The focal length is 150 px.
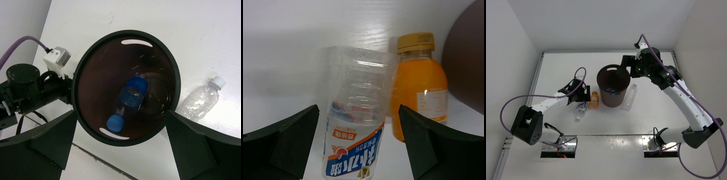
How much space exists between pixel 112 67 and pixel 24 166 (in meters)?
0.290

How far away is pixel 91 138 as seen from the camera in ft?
1.775

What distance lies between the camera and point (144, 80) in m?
0.405

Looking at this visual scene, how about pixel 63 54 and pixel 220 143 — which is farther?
pixel 63 54

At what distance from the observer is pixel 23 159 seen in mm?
69

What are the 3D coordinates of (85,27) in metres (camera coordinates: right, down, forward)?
(-0.153, -0.260, 0.593)

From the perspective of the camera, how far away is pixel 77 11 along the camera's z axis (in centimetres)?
61.5

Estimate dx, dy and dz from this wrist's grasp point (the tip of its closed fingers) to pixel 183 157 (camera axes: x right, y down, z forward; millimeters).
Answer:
(46, 26, -44)

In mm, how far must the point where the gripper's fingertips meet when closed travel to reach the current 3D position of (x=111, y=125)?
138

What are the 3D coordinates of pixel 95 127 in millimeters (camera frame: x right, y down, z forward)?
(-52, 68, 279)

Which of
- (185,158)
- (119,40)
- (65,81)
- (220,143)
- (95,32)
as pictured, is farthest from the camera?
(95,32)

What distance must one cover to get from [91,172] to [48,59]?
414mm

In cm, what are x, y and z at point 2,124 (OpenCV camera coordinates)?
(-24.5, 6.7, 29.8)

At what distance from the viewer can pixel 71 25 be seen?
62.3cm

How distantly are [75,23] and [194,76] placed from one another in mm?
508

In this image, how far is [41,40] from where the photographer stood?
26.99 inches

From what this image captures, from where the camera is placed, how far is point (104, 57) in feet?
0.998

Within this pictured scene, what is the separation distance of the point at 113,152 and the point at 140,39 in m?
0.394

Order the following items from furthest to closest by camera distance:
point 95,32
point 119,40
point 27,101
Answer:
1. point 95,32
2. point 27,101
3. point 119,40

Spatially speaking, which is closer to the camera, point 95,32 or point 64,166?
point 64,166

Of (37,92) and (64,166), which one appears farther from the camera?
(37,92)

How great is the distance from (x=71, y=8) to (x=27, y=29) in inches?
11.22

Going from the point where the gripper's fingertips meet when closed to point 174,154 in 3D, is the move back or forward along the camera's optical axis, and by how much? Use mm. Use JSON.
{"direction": "back", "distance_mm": 24}

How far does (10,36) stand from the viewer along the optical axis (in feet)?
2.255

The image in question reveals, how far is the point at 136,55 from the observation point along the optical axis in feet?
1.106

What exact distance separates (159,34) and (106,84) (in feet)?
0.857

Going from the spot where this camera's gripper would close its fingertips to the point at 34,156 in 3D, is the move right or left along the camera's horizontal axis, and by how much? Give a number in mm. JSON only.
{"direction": "left", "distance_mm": 44}
